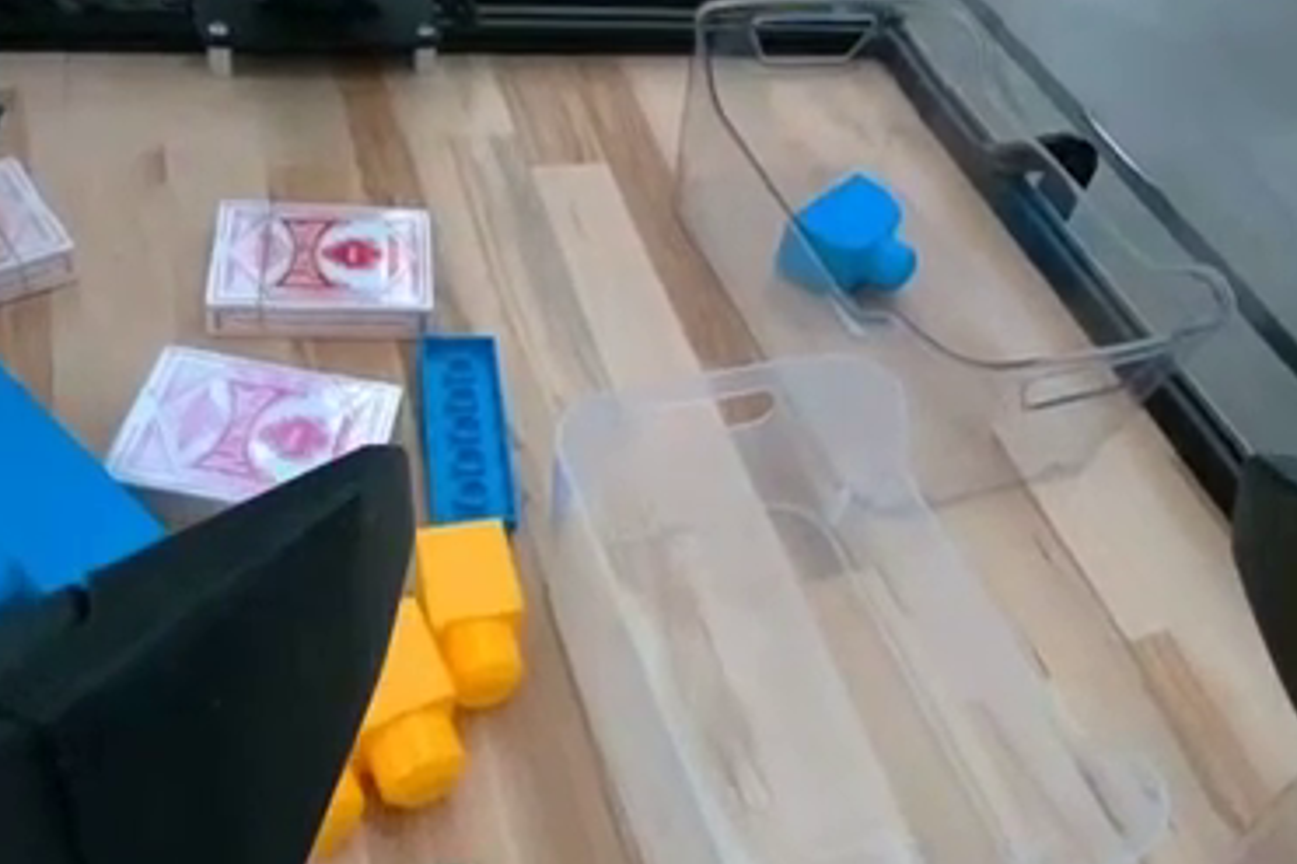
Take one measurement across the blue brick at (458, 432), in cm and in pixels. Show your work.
True span ≈ 3.4 cm
Edge pixels: (421, 437), (508, 427)
Span in the image = sqrt((508 - 421)^2 + (437 - 427)^2) = 88 px
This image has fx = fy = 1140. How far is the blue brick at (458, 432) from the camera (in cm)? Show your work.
Depth = focal length * true span / span in the image = 1140 * 3.4 / 88 = 44.0 cm
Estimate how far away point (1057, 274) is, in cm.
64.4
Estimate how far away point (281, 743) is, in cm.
8.3
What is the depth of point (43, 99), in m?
0.55
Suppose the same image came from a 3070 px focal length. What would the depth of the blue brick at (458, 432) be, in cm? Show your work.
Depth = focal length * true span / span in the image = 3070 * 3.4 / 88 = 118.6 cm
